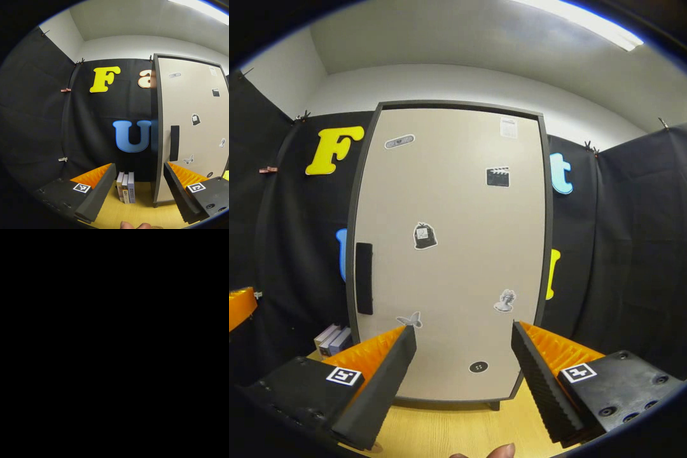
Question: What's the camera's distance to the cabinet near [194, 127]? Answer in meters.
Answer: 0.272 metres

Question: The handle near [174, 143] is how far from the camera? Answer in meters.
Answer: 0.278 metres

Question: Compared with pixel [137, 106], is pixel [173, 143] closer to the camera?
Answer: Yes

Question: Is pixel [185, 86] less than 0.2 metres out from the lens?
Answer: No

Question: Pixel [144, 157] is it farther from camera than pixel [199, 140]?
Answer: Yes

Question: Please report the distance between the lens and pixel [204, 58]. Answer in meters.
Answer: 0.716 metres

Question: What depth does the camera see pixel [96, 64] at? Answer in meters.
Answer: 0.941 metres

